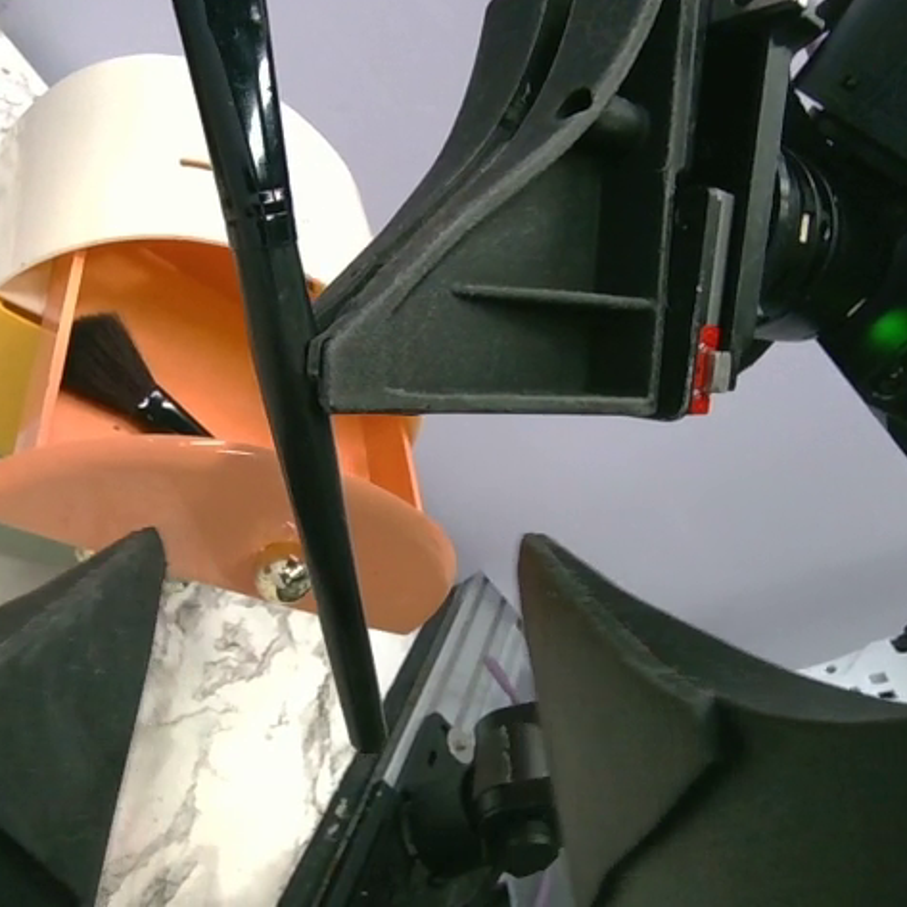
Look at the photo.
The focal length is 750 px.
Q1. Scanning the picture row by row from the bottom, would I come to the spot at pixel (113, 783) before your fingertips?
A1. Yep.

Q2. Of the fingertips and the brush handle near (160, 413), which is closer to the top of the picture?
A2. The brush handle near (160, 413).

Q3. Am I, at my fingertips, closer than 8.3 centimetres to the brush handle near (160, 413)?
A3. Nope.

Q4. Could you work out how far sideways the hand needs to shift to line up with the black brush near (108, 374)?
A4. 9.4 centimetres to the left.

